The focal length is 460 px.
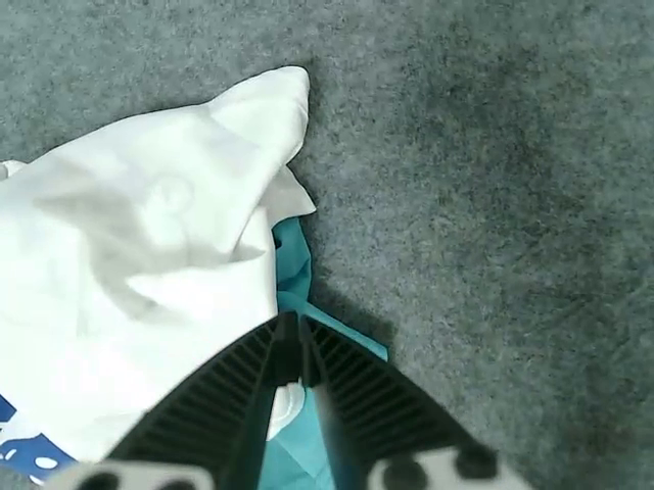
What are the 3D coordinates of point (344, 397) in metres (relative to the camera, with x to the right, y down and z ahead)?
(0.004, 0.032, 0.097)

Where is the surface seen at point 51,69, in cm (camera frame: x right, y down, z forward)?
(-17.7, -11.4, 29.8)

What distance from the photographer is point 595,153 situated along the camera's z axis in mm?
251

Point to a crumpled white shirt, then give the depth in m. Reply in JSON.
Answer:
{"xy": [133, 265], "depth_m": 0.224}

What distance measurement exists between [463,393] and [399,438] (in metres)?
0.199

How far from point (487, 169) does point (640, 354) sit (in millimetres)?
130

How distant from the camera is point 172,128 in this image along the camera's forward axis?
25.7cm

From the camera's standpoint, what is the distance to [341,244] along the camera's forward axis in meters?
0.273

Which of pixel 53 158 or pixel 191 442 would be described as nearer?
pixel 191 442

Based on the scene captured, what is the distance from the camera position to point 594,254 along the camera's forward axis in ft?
0.828

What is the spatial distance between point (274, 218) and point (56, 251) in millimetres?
105

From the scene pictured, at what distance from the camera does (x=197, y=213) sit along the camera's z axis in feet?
0.775

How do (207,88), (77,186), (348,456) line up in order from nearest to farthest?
(348,456), (77,186), (207,88)

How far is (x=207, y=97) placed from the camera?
11.11 inches

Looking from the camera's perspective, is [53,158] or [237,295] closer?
[237,295]

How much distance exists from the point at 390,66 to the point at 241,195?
11.7 centimetres

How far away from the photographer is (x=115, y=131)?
26.0 cm

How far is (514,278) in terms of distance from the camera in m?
0.259
